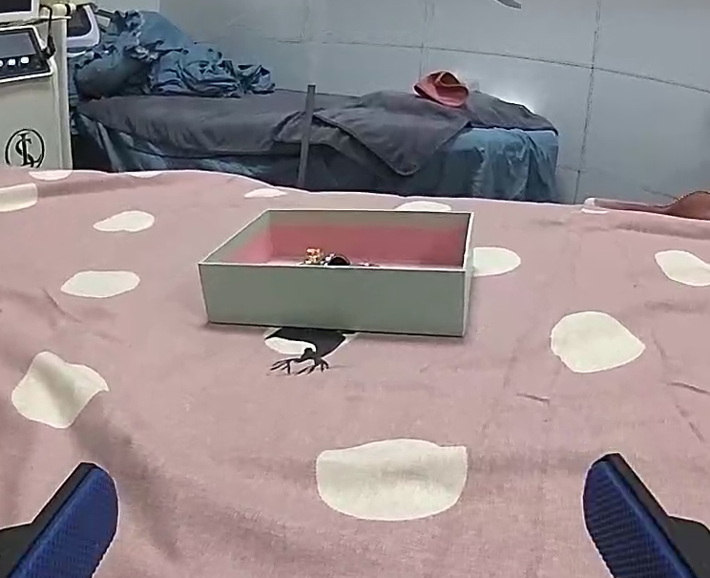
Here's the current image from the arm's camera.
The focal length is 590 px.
What's the camera depth reading for pixel (17, 62)? A rough figure will do.
1.4 m or so.

Work out how far pixel (541, 149) is from the camera's viewpoint. A rough figure will do.
Somewhere near 1.3 m.

Let me check the distance from pixel (541, 149) to pixel (150, 380). A rough figure will do.
Just about 1.2 m.

Could you estimate how far pixel (596, 86) is from the camera? A rough figure will do.
The depth is 1.5 m.

